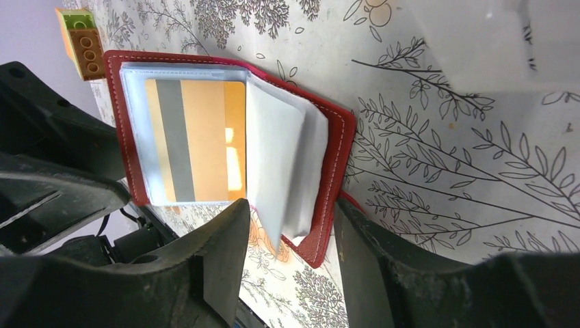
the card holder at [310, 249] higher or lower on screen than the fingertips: Lower.
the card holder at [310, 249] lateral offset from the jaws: Right: 0.012 m.
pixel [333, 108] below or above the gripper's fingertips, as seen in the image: Above.
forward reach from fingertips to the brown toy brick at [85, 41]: 0.282 m.
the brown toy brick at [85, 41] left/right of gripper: Left.
